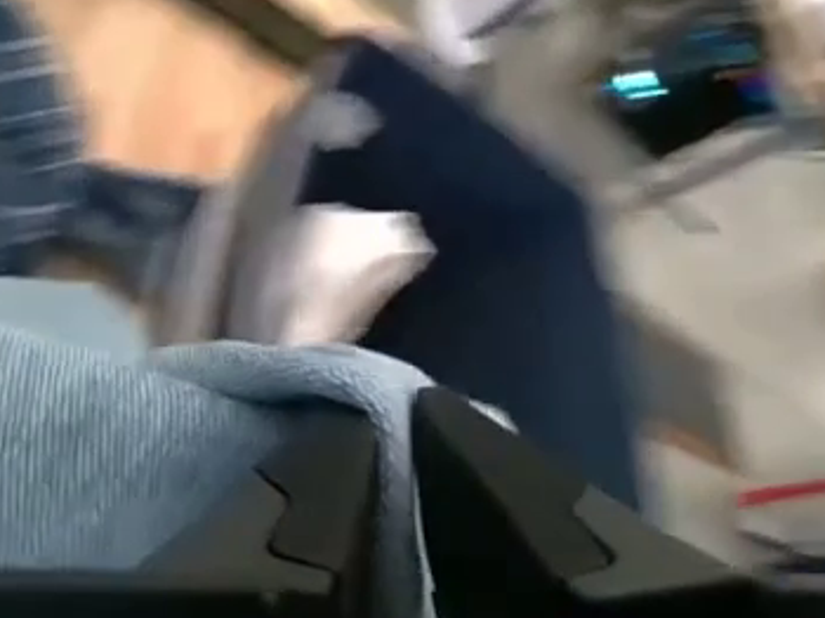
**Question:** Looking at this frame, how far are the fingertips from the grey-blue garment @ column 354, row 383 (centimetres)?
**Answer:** about 1.5 centimetres

